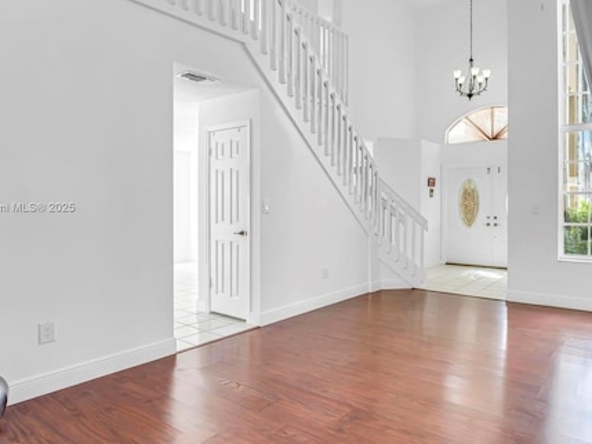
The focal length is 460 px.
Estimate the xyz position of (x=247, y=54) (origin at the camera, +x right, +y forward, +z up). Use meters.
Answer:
(-0.44, 4.33, 1.58)

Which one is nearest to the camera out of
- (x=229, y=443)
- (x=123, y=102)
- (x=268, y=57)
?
(x=229, y=443)

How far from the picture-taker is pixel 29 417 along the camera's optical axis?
279 cm

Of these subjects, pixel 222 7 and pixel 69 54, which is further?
pixel 222 7

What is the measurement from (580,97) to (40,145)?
17.3 ft

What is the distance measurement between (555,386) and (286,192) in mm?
2986

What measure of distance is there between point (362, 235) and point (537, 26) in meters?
3.25

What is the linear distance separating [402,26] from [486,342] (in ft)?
20.5

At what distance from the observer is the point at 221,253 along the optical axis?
16.3 feet

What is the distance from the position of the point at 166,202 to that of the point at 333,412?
206cm

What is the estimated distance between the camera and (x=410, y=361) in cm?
348

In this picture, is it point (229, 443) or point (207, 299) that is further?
point (207, 299)

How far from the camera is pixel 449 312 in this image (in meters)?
4.96

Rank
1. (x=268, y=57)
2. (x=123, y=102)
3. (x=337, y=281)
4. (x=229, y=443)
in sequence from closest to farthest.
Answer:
(x=229, y=443) < (x=123, y=102) < (x=268, y=57) < (x=337, y=281)

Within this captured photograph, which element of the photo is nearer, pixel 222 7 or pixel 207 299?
pixel 222 7

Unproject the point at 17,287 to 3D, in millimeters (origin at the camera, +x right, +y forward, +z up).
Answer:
(-1680, 2983, -394)

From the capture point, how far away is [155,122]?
3.65 metres

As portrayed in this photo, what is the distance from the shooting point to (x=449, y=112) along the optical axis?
8.30 meters

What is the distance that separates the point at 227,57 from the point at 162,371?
2.67 meters

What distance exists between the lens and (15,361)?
9.81ft

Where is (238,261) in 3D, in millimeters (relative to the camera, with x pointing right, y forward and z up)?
(-578, 4788, -398)

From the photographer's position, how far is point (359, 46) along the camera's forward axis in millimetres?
6851

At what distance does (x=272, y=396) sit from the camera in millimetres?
2969
